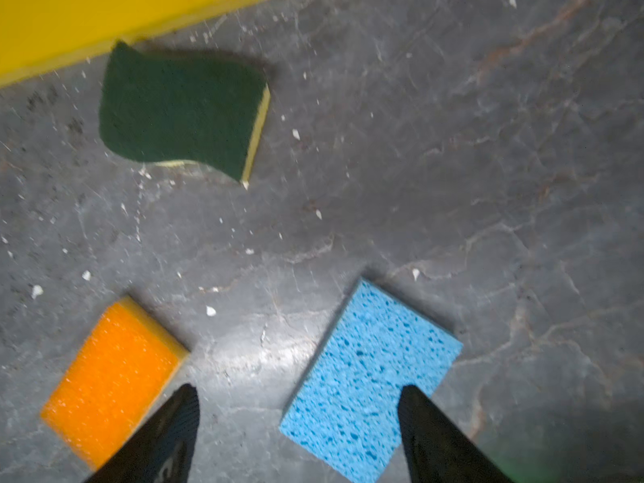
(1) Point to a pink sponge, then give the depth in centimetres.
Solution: I don't see any pink sponge in this image.
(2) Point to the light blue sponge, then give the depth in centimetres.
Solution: (368, 376), 19.0 centimetres
